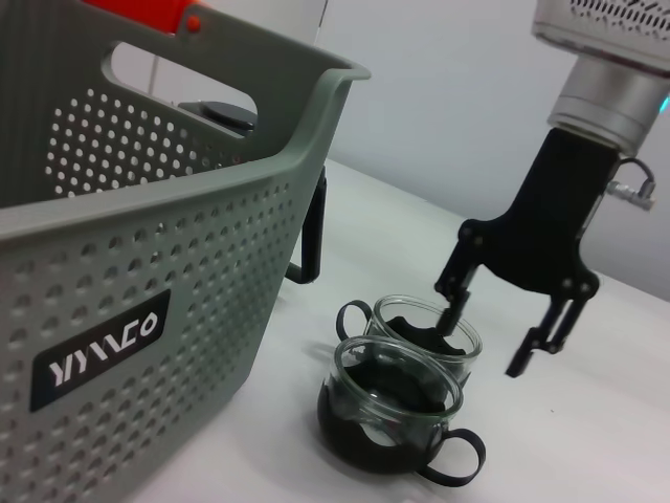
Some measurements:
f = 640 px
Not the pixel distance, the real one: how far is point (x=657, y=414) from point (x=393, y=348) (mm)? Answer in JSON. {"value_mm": 267}
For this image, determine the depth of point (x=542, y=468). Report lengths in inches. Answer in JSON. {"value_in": 15.8}
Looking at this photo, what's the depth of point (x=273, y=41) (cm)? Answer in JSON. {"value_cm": 35.1}
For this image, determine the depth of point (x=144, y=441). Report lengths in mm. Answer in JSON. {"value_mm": 260}
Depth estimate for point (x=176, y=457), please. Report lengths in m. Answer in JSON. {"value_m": 0.313}
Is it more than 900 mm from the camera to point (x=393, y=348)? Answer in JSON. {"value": false}
